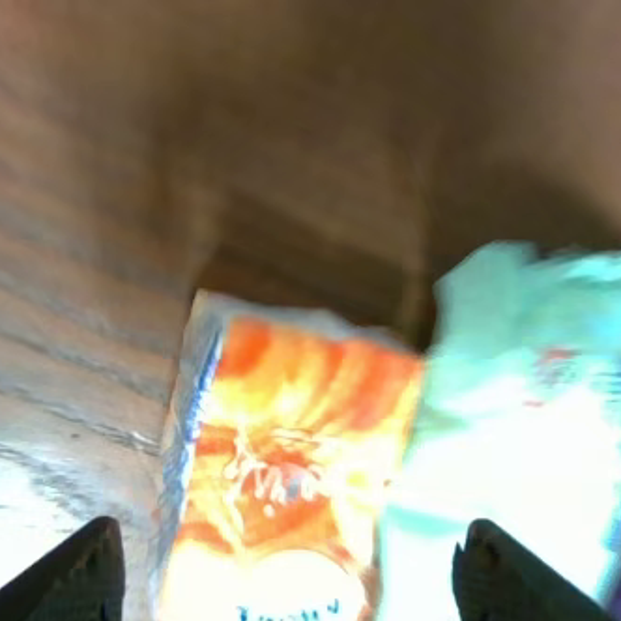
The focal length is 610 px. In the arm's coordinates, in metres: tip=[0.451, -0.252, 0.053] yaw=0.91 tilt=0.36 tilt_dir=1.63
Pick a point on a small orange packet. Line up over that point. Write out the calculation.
Small orange packet: at (296, 386)
Where the gripper would land: (242, 473)
Error right in the picture ≈ 0.011 m
Error up in the picture ≈ 0.018 m
Picture right, in the arm's axes = (cos(yaw), sin(yaw)) = (cos(0.91), sin(0.91)) = (0.614, 0.790)
Picture up, in the arm's axes = (-sin(yaw), cos(yaw)) = (-0.790, 0.614)
Move = error right × picture right + error up × picture up = 0.011 × (0.614, 0.790) + 0.018 × (-0.790, 0.614) = (-0.007, 0.020) m
Goal = tip + move = (0.451, -0.252) + (-0.007, 0.020) = (0.444, -0.232) m
Length of the move = √((-0.007)² + 0.020²) = 0.021 m
Already lined up (within 0.02 m)? 0.021 ≥ 0.02, so no
